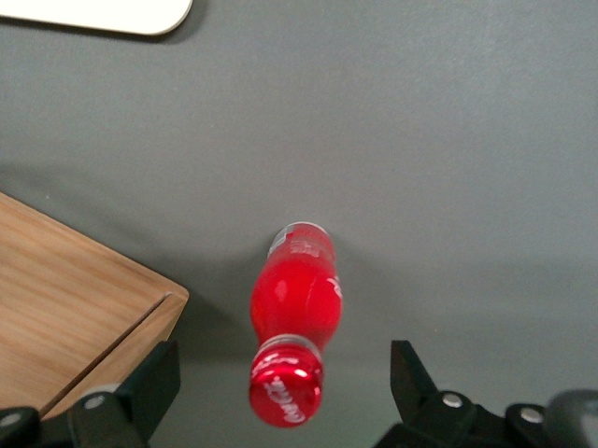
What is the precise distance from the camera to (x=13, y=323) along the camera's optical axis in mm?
187

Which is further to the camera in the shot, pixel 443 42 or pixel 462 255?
pixel 462 255

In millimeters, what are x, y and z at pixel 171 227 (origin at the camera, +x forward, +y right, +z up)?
(304, -111, -2)

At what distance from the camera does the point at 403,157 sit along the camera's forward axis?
0.289 metres

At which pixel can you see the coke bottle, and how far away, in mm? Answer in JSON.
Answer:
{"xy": [293, 309], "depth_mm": 173}

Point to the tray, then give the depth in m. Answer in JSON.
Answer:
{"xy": [102, 14], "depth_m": 0.264}

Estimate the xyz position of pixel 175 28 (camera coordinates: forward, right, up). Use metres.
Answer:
(0.271, -0.097, 0.149)

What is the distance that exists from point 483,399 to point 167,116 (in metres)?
0.379

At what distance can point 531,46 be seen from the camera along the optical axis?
0.270 m

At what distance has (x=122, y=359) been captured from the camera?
0.205 m

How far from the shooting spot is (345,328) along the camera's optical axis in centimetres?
32.2

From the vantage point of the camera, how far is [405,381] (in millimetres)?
113

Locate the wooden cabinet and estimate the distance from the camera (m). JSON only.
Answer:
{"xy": [65, 300], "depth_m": 0.221}

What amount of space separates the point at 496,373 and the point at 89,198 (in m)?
0.395

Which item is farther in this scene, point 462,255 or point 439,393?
point 462,255

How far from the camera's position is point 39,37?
0.272 m

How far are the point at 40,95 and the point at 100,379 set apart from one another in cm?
23.0

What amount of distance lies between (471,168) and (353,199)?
0.098m

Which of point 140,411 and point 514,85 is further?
point 514,85

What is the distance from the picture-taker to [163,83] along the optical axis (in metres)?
0.278
